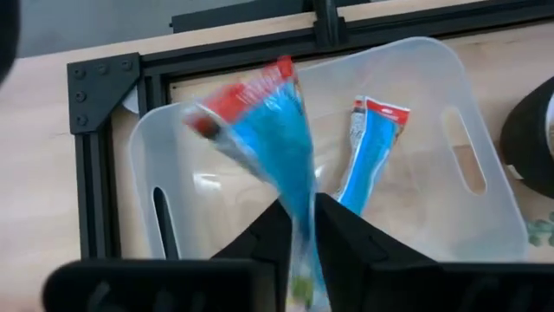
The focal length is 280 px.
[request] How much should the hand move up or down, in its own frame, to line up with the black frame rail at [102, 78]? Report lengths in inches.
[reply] The up/down offset of the black frame rail at [102, 78] from the tool axis, in gripper coordinates, is 1.5 in up.
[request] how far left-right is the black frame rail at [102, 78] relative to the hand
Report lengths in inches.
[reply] 6.3 in left to line up with the black frame rail at [102, 78].
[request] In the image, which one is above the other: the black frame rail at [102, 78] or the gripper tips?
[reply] In the image, the black frame rail at [102, 78] is above the gripper tips.
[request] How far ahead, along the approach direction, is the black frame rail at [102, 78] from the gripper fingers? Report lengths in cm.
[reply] Estimated 14.5 cm.
